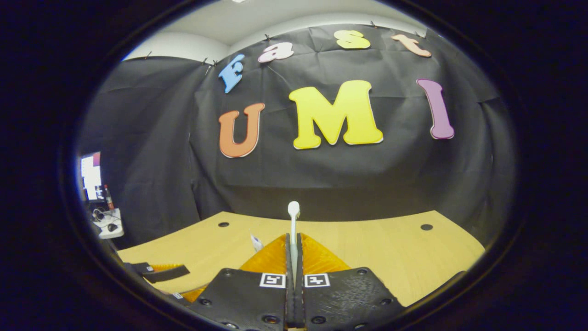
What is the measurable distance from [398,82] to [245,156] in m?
0.82

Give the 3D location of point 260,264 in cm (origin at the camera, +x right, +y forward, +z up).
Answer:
(-2.5, 8.2, -7.7)

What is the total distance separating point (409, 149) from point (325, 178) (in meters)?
0.36

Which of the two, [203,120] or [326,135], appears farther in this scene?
[203,120]

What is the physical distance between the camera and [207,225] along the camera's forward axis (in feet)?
1.77

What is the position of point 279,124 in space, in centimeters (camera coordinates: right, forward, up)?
(-7.5, 63.0, 22.9)

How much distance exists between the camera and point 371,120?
482 millimetres

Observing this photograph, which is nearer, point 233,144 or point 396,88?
point 396,88

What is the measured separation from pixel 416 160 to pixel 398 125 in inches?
6.62

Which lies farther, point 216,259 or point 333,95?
point 333,95

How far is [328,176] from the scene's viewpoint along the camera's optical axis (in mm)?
552

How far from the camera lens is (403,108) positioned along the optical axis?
0.41m

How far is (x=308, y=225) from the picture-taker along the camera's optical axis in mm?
563

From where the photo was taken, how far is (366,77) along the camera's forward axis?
46.8 centimetres

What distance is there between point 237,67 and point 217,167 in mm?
810

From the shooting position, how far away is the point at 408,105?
0.40 m

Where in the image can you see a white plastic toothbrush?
[293,220]

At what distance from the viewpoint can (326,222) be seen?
1.866 feet
